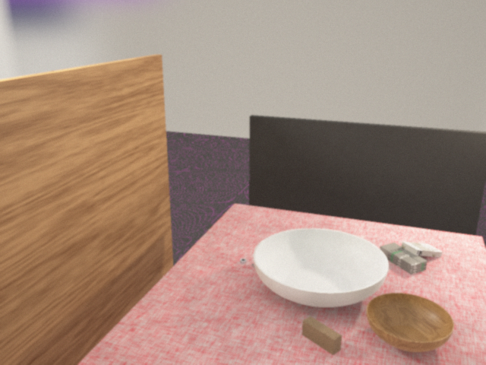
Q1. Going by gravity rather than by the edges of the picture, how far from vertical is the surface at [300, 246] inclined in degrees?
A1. 44 degrees

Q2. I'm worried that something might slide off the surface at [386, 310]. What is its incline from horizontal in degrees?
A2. 46 degrees

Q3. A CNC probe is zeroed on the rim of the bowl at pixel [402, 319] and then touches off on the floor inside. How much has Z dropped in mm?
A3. 42 mm

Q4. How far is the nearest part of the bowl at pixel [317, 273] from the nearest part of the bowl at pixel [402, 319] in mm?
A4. 9 mm

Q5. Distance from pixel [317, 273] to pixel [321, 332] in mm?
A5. 225 mm

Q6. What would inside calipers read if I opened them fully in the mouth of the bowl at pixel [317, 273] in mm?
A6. 245 mm

